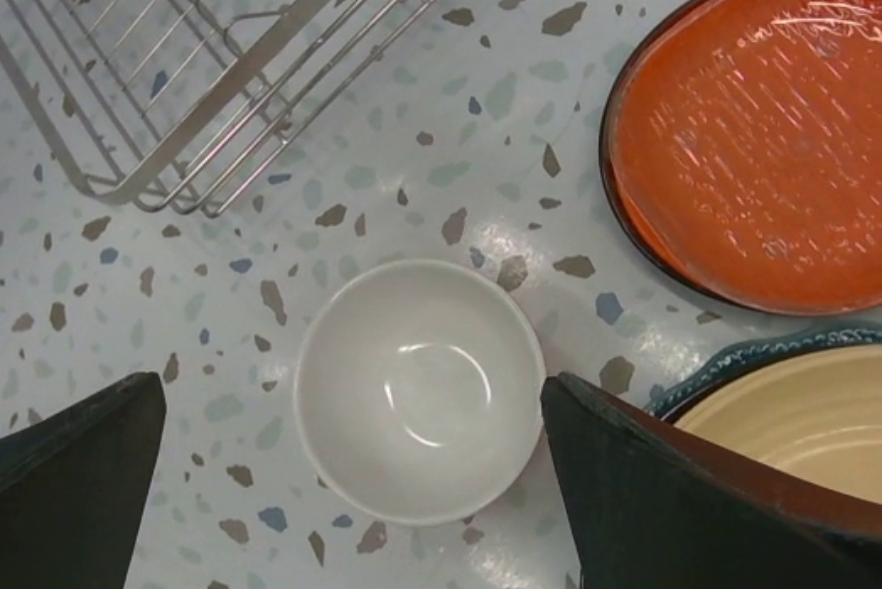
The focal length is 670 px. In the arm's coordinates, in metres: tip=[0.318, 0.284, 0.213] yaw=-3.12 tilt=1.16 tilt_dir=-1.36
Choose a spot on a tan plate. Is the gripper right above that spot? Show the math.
Tan plate: at (801, 416)
Going straight down, the gripper lands at: (510, 433)
Error right in the image: about 0.111 m
Error up in the image: about 0.001 m
Image right, in the arm's axes = (cos(yaw), sin(yaw)) = (cos(-3.12), sin(-3.12)) = (-1.000, -0.022)
Image up, in the arm's axes = (-sin(yaw), cos(yaw)) = (0.022, -1.000)
Move = error right * image right + error up * image up = 0.111 * (-1.000, -0.022) + 0.001 * (0.022, -1.000) = (-0.111, -0.003) m
New position = tip + move = (0.318, 0.284) + (-0.111, -0.003) = (0.207, 0.281) m
Length of the move = sqrt((-0.111)^2 + (-0.003)^2) = 0.111 m
Lined up (within 0.02 m)? 0.111 >= 0.02, so no
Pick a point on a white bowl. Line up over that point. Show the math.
White bowl: at (419, 378)
Going straight down, the gripper lands at: (510, 433)
Error right in the image: about -0.049 m
Error up in the image: about 0.031 m
Image right, in the arm's axes = (cos(yaw), sin(yaw)) = (cos(-3.12), sin(-3.12)) = (-1.000, -0.022)
Image up, in the arm's axes = (-sin(yaw), cos(yaw)) = (0.022, -1.000)
Move = error right * image right + error up * image up = -0.049 * (-1.000, -0.022) + 0.031 * (0.022, -1.000) = (0.050, -0.030) m
New position = tip + move = (0.318, 0.284) + (0.050, -0.030) = (0.368, 0.254) m
Length of the move = sqrt(0.050^2 + (-0.030)^2) = 0.058 m
Lined up already (within 0.02 m)? 0.058 >= 0.02, so no
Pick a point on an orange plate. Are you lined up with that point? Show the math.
Orange plate: at (744, 122)
Going straight down, the gripper lands at: (510, 433)
Error right in the image: about 0.113 m
Error up in the image: about 0.131 m
Image right, in the arm's axes = (cos(yaw), sin(yaw)) = (cos(-3.12), sin(-3.12)) = (-1.000, -0.022)
Image up, in the arm's axes = (-sin(yaw), cos(yaw)) = (0.022, -1.000)
Move = error right * image right + error up * image up = 0.113 * (-1.000, -0.022) + 0.131 * (0.022, -1.000) = (-0.110, -0.133) m
New position = tip + move = (0.318, 0.284) + (-0.110, -0.133) = (0.208, 0.151) m
Length of the move = sqrt((-0.110)^2 + (-0.133)^2) = 0.173 m
Lined up (within 0.02 m)? 0.173 >= 0.02, so no
